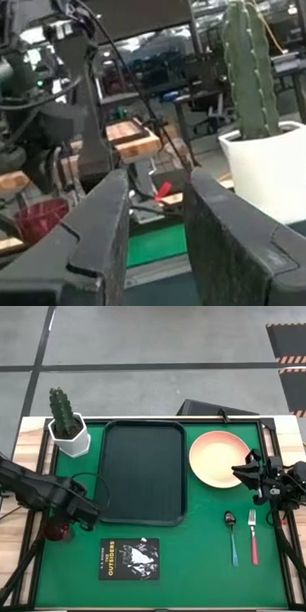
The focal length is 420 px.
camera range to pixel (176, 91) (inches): 184.7
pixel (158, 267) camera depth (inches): 24.2
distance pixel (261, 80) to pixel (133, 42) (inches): 160.8
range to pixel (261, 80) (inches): 26.0
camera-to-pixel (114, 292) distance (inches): 3.2
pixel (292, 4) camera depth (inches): 188.9
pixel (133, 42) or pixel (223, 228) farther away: pixel (133, 42)
